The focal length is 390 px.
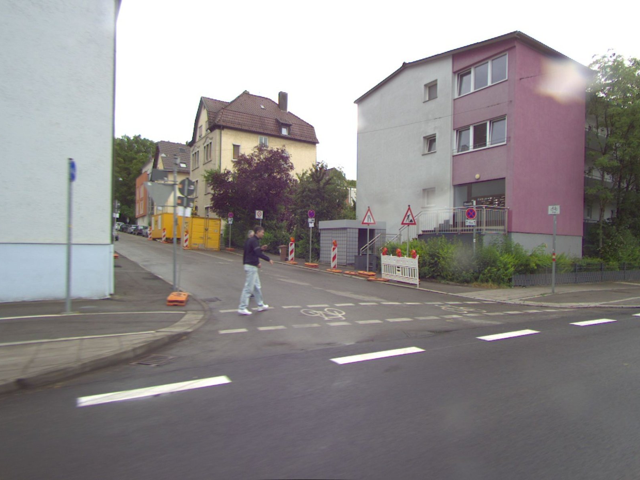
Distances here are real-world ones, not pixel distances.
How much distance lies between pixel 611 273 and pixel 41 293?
2418cm

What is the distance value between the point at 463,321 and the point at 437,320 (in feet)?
1.75

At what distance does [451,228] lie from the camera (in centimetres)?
1759

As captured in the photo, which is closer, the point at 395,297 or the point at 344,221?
the point at 395,297

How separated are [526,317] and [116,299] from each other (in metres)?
9.28

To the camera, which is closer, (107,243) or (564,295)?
(107,243)

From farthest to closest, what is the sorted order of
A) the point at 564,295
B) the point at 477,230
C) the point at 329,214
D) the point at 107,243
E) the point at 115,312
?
the point at 329,214 → the point at 477,230 → the point at 564,295 → the point at 107,243 → the point at 115,312

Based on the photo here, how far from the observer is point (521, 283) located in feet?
50.4

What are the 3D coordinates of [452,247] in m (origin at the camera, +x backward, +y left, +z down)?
(-15.92, -5.27, 0.27)

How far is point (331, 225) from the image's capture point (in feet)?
74.6

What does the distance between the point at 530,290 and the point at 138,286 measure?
12586 mm

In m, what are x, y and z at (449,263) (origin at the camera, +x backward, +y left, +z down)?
(-15.82, -5.12, 0.89)

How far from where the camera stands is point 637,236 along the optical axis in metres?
22.8

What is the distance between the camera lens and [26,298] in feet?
28.8

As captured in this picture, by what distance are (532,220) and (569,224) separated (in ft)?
11.1

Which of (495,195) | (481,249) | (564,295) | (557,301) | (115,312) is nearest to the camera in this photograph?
(115,312)

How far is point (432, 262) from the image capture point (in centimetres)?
1633

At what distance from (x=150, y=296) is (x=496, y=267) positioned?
12302mm

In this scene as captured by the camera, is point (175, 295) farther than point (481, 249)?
No

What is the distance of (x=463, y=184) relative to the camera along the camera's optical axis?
64.1 feet

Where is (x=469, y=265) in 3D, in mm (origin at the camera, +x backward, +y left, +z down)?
(-15453, -5773, 951)

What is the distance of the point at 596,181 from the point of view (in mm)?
24270

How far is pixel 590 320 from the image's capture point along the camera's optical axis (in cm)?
835
